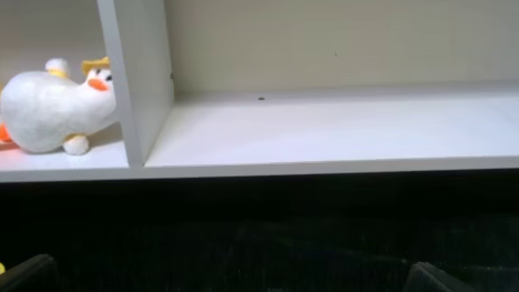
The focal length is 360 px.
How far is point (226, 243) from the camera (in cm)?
36.6
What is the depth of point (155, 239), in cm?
37.9
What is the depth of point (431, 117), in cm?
37.4
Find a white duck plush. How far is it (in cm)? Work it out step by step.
Pixel: (54, 110)
Opposite edges: (32, 73), (34, 153)
Size in the image = sqrt((34 - 32)**2 + (153 - 73)**2) = 80 px
True size ~ 7.4 cm
Distance from the camera = focal length * true size / size in the image = 360 * 7.4 / 80 = 33.3 cm
